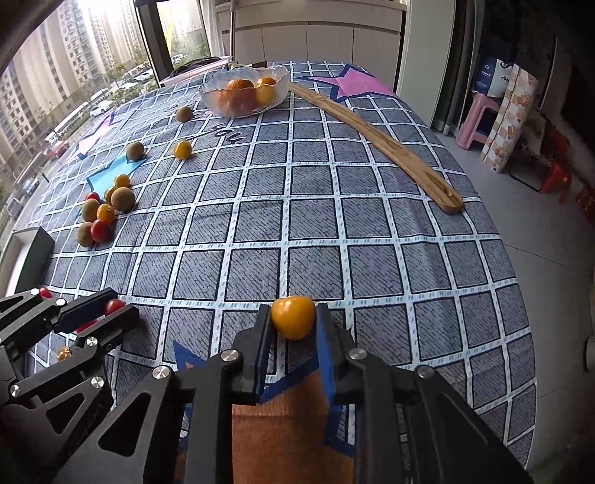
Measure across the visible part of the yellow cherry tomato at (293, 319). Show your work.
Actual size ≈ 2.3 cm
Endpoints: (293, 295), (293, 340)
Size in pixels = 340 - 295 = 45 px
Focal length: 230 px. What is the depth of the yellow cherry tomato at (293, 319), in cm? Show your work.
Depth = focal length · actual size / size in pixels = 230 · 2.3 / 45 = 11.8 cm
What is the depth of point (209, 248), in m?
0.158
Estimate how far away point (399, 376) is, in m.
0.065
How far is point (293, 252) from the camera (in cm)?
15.3
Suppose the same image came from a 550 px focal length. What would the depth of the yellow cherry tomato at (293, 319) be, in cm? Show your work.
Depth = focal length · actual size / size in pixels = 550 · 2.3 / 45 = 28.1 cm
